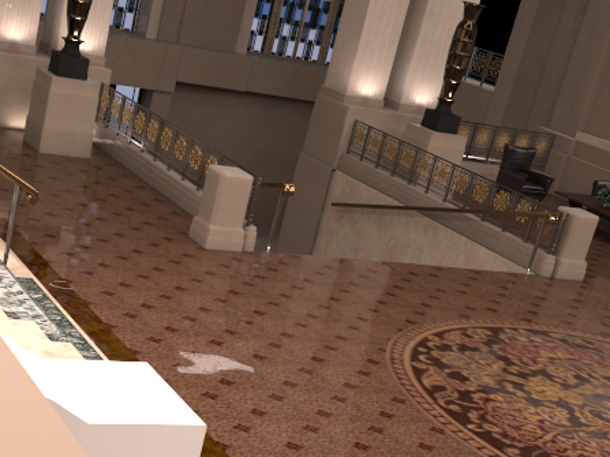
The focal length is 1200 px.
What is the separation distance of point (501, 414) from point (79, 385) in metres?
4.72

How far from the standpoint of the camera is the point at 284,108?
27093mm

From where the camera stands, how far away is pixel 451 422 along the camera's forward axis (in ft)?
31.1

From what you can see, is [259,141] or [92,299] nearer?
[92,299]

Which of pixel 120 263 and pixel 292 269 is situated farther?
pixel 292 269

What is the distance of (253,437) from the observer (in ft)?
26.9

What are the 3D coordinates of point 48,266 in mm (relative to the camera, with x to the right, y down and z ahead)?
(-2327, 329, 10858)

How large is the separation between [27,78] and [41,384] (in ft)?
37.1

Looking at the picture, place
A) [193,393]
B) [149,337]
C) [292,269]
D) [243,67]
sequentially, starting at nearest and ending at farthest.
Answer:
[193,393] → [149,337] → [292,269] → [243,67]

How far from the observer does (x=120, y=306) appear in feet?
33.7

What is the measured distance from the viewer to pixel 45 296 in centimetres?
955

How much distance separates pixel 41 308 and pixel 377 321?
3925mm

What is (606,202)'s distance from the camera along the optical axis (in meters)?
18.7

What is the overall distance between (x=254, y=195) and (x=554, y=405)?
410cm

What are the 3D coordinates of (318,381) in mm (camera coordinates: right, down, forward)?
(114, 1214, 9626)

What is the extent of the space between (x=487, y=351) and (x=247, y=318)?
7.91ft

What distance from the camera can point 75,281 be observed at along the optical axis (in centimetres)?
1063

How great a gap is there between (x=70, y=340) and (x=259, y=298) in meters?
3.06

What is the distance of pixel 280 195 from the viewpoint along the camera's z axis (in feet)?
43.0

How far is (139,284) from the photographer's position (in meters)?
11.0

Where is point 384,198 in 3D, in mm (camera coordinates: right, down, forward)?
(1136, -412, 18163)

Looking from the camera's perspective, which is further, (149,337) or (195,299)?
(195,299)

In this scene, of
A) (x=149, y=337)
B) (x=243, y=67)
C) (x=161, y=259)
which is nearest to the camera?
(x=149, y=337)
